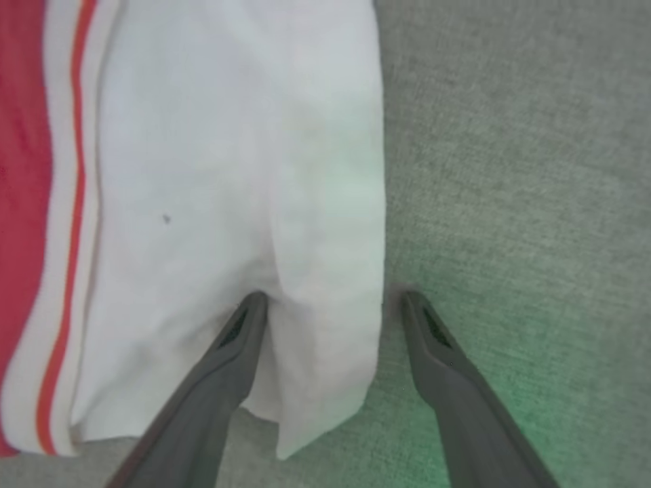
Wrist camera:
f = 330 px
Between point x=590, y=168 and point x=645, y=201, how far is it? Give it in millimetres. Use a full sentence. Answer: Point x=645, y=201 and point x=590, y=168 are 17 mm apart.
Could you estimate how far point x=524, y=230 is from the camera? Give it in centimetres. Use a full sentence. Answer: Seen from the camera, point x=524, y=230 lies at a depth of 8.6 cm.
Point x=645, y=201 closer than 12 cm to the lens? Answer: yep
